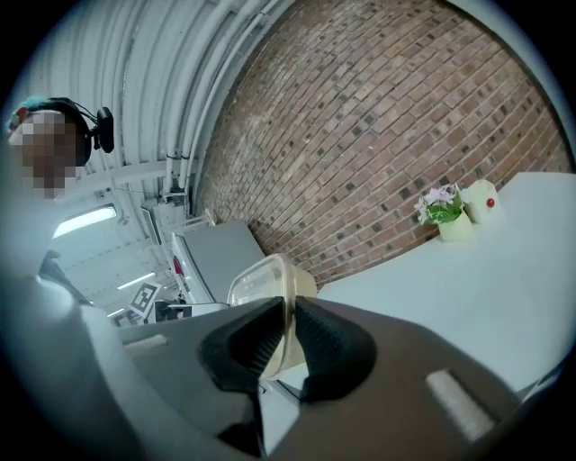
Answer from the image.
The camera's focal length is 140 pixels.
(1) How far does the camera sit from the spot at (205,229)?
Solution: 86.0 cm.
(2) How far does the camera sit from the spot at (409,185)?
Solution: 44.6 cm.
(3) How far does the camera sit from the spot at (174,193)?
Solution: 154.1 cm.
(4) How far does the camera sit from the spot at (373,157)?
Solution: 50.3 cm.
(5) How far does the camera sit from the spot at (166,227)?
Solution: 196.7 cm.
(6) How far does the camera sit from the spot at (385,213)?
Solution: 54.4 cm.
